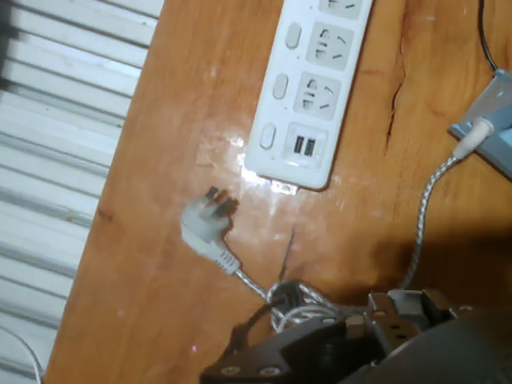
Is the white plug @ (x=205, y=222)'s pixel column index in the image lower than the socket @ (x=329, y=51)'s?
Yes
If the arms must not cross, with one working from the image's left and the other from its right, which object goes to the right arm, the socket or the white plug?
The socket
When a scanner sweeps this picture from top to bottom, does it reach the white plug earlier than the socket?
No
